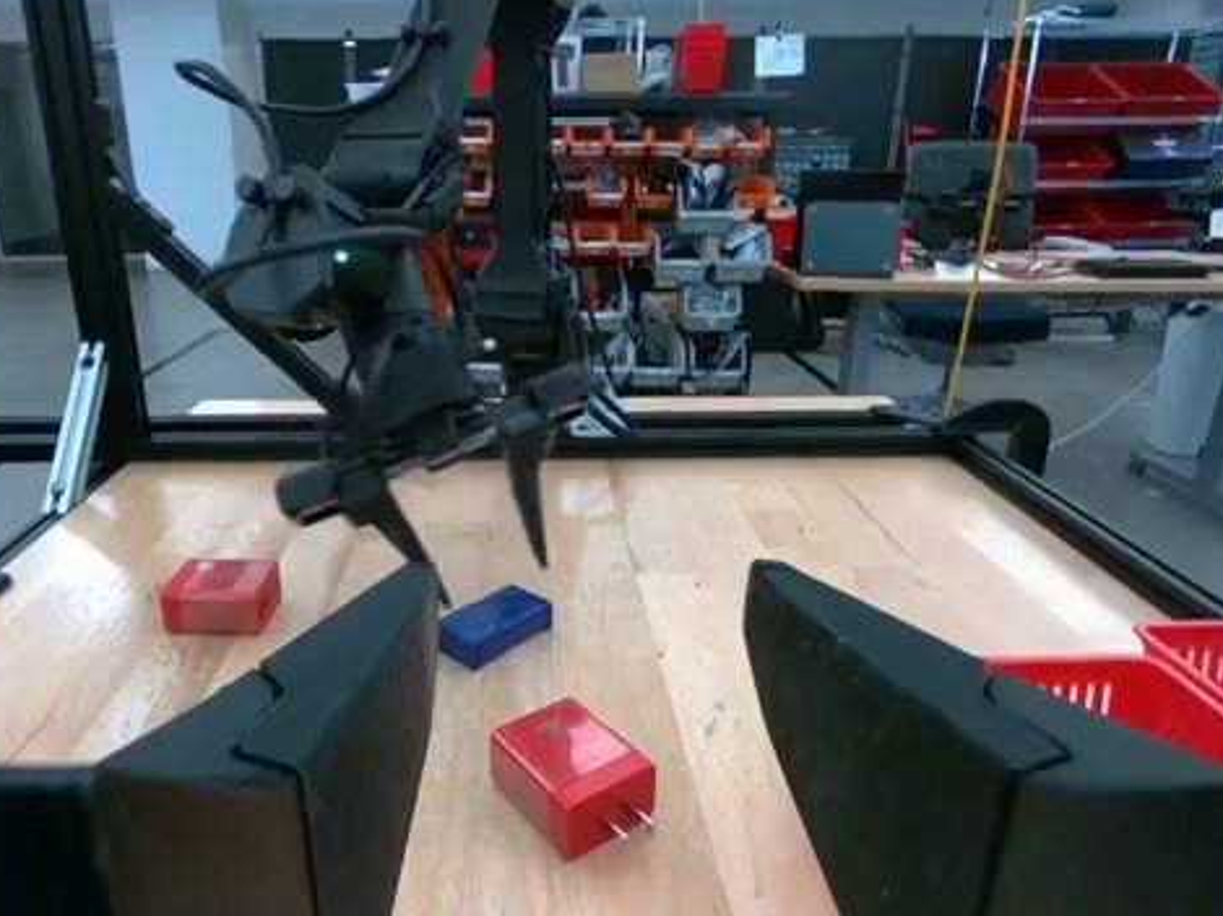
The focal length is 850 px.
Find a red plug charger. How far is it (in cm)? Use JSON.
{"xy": [571, 774], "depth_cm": 32.9}
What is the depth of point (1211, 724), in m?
0.312
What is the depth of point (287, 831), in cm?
5.6
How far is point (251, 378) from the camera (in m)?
3.525
